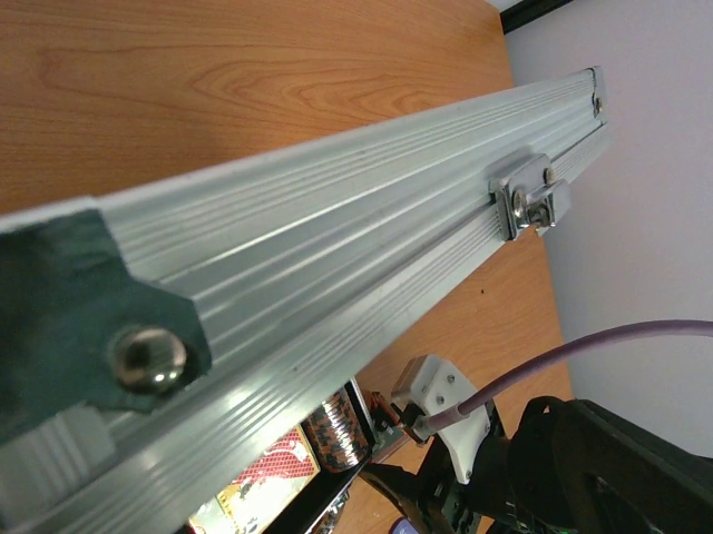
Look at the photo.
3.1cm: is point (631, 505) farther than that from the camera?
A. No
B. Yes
B. Yes
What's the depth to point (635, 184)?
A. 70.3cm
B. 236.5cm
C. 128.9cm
A. 70.3cm
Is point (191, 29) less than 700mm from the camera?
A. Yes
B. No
A. Yes
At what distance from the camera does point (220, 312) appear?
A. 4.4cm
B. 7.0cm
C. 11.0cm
B. 7.0cm
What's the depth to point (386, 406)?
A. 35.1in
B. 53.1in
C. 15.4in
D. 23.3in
C. 15.4in
